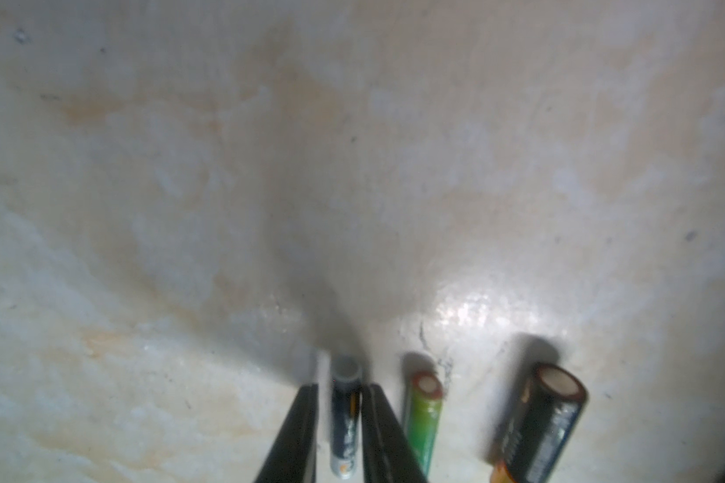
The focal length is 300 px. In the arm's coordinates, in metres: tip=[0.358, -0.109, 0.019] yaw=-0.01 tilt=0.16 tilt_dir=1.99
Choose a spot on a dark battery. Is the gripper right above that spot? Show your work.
Dark battery: pixel (347, 370)
Where the gripper would land: (346, 398)
Offset right in the image ≈ 0.000 m
Offset up in the image ≈ 0.012 m
Image right, in the arm's axes = (cos(yaw), sin(yaw)) = (cos(-0.01), sin(-0.01)) = (1.000, -0.010)
Image up, in the arm's axes = (-sin(yaw), cos(yaw)) = (0.010, 1.000)
Move = offset right · image right + offset up · image up = 0.000 · (1.000, -0.010) + 0.012 · (0.010, 1.000) = (0.000, 0.012) m
Target = tip + move = (0.358, -0.109) + (0.000, 0.012) = (0.358, -0.097) m
Distance to move = √(0.000² + 0.012²) = 0.012 m
Lined up (within 0.02 m)? 0.012 < 0.02, so yes
